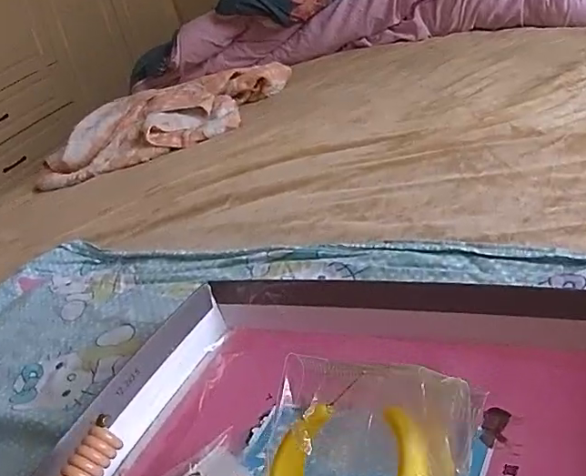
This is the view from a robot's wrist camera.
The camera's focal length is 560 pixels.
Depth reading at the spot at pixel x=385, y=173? 0.56 meters.
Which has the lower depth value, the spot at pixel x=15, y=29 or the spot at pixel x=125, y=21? The spot at pixel x=15, y=29.
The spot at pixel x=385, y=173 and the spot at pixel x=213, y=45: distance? 0.97 meters.
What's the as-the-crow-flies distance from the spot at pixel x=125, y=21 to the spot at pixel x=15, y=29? 0.61 meters.
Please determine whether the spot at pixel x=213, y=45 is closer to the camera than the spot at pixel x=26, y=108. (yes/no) Yes.
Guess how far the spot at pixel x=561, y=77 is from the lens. 0.74 meters.
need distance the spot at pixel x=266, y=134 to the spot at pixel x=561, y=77 0.45 meters.
